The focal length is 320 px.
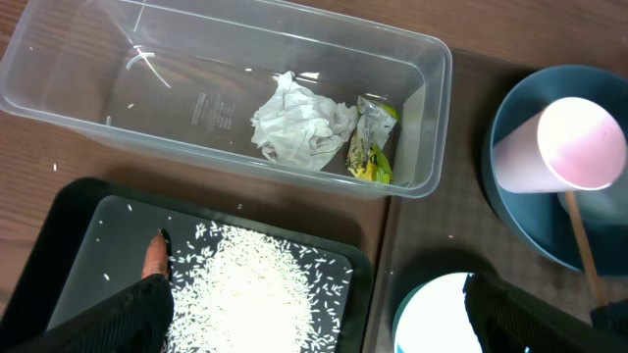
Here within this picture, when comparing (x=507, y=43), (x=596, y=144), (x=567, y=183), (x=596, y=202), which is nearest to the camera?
(x=567, y=183)

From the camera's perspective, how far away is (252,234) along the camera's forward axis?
0.30m

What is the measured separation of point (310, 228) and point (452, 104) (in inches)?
8.09

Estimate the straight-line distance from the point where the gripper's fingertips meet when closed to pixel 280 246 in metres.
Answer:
0.21

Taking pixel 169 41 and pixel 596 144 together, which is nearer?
pixel 596 144

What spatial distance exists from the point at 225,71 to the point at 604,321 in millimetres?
394

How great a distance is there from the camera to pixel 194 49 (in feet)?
1.08

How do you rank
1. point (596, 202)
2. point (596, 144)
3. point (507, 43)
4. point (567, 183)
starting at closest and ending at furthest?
point (567, 183), point (596, 144), point (596, 202), point (507, 43)

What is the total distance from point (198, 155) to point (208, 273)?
0.12 m

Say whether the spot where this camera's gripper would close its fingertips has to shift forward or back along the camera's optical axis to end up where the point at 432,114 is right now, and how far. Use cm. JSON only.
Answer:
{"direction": "forward", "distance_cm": 15.8}

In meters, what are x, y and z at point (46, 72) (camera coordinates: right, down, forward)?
(-0.210, -0.082, 0.246)

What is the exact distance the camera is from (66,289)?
0.914 ft

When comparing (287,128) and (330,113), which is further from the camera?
(330,113)

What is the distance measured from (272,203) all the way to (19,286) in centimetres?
20.5

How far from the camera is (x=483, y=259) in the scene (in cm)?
31.3

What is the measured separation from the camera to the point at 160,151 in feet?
0.96

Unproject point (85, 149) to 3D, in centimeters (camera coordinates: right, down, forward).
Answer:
(-22.5, -2.7, 30.8)

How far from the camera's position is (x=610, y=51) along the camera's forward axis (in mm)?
382

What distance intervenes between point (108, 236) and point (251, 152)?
0.499 feet

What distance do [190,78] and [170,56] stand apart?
0.113ft

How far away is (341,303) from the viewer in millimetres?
294

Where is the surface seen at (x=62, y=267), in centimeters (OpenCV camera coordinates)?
(-22.2, 7.9, 27.5)

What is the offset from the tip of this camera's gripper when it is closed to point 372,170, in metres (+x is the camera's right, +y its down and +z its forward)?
(0.052, -0.040, 0.200)

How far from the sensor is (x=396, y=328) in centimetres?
25.8

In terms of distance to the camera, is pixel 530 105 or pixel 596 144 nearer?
pixel 596 144

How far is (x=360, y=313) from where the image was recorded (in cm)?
28.1

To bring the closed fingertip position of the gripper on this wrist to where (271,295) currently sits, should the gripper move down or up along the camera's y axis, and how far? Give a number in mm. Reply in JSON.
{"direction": "down", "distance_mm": 74}
